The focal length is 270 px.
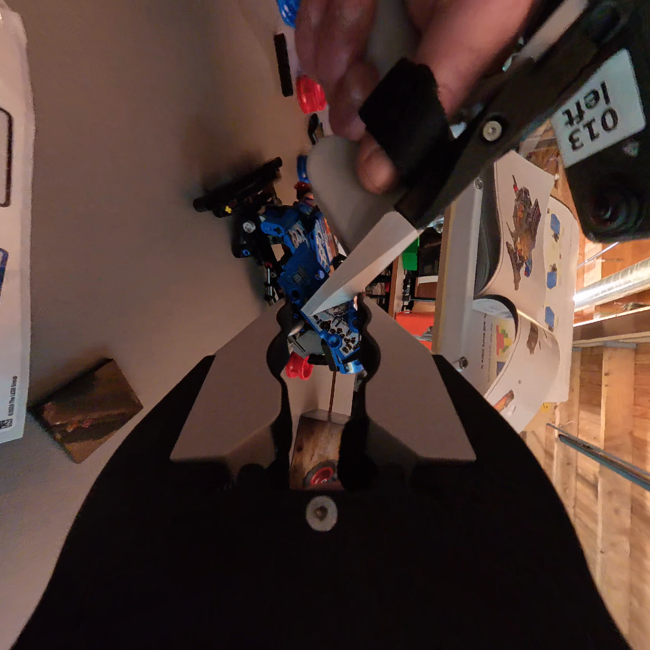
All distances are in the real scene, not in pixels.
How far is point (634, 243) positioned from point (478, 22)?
5.50 meters

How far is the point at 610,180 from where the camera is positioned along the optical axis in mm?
126

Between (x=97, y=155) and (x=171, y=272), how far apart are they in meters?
0.06

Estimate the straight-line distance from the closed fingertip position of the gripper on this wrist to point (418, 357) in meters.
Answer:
0.07

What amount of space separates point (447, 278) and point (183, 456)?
29.5 cm

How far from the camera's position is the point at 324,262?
0.17m

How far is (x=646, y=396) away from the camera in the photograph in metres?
3.16

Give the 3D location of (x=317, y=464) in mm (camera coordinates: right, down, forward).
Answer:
(-9, 164, 320)

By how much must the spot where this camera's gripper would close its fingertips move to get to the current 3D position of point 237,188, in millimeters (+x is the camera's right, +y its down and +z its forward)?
(-57, -72, 22)

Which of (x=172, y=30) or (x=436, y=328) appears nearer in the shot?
(x=172, y=30)

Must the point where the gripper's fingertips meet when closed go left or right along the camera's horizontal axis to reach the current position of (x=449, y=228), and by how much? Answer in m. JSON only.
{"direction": "right", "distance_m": 0.136}

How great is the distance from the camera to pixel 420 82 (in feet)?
0.29

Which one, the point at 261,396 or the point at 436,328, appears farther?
the point at 436,328

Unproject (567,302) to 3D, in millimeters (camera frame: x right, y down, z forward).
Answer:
(365, -34, 410)

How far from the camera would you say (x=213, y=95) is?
6.70 inches

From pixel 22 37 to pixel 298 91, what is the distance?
23.2 centimetres

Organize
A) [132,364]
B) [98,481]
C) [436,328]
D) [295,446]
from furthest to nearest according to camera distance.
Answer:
[295,446], [436,328], [132,364], [98,481]

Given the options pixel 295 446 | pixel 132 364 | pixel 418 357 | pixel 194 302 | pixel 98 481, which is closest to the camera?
pixel 98 481

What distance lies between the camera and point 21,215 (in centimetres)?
9.5

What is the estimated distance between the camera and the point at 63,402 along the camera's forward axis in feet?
0.36

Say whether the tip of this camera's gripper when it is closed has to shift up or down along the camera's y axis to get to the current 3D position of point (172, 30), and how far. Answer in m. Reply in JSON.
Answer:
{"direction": "up", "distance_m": 0.138}

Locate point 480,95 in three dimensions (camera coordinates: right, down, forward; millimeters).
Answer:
(56, -82, 97)

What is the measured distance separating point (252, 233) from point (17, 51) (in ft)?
0.37

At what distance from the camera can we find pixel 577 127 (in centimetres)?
13.0

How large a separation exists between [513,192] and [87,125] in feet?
1.19

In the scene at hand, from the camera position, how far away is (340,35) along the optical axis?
4.11 inches

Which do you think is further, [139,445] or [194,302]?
[194,302]
